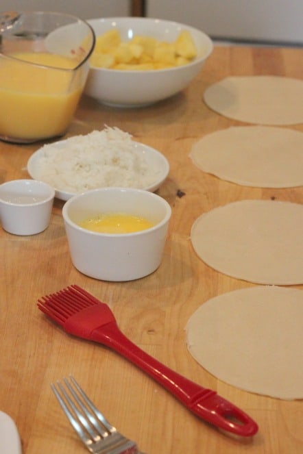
farther target (the shredded coconut, the red silicone pastry brush) - The shredded coconut.
distance camera to the white bowl at (138,148) - 1000 mm.
Distance (the white bowl at (138,148), the shredded coconut at (94,162)) - 79 mm.
pixel (214,365) z-depth - 765 mm.
camera range to pixel (75,381) - 747 mm.
pixel (3,104) depth (from camera) - 1026 mm.
